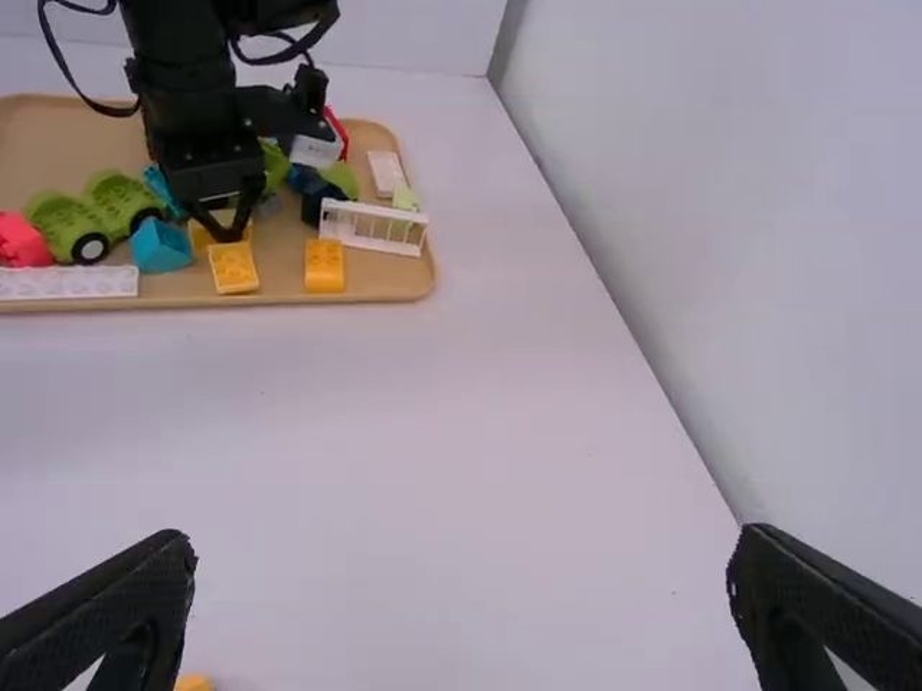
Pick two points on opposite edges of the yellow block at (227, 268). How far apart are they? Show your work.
Real span ≈ 3.3 cm
Edges: (212, 272), (254, 262)
Span in pixels = √((254 − 212)² + (272 − 262)²) = 43 px
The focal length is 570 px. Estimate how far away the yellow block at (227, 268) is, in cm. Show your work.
Distance from the camera = focal length × real span / span in pixels = 570 × 3.3 / 43 = 43.7 cm
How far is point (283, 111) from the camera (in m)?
0.414
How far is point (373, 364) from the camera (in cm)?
45.9
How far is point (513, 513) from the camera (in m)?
0.412
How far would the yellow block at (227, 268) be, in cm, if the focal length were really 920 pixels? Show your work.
Distance from the camera = focal length × real span / span in pixels = 920 × 3.3 / 43 = 70.6 cm
